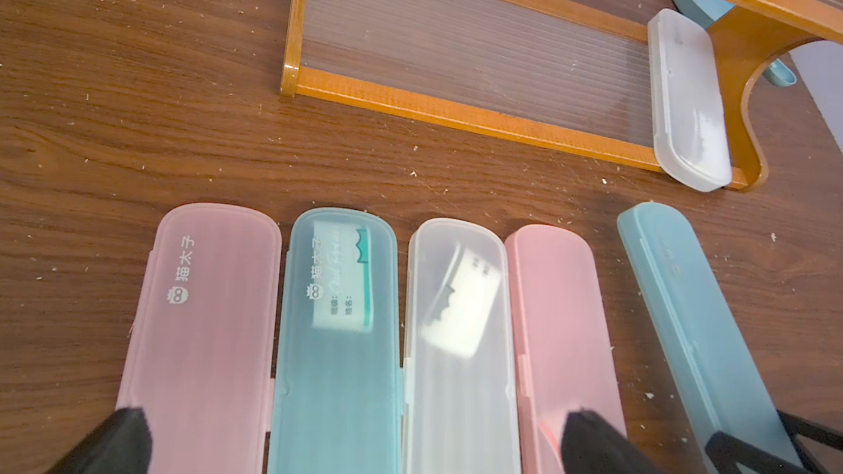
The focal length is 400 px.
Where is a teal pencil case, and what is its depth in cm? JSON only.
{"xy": [333, 454], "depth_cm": 22.3}
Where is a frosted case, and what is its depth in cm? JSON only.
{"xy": [461, 432], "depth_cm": 24.9}
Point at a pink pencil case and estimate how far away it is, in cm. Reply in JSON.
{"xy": [565, 367], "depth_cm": 28.3}
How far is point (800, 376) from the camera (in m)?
0.38
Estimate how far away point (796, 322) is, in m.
0.41
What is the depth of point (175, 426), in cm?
20.6
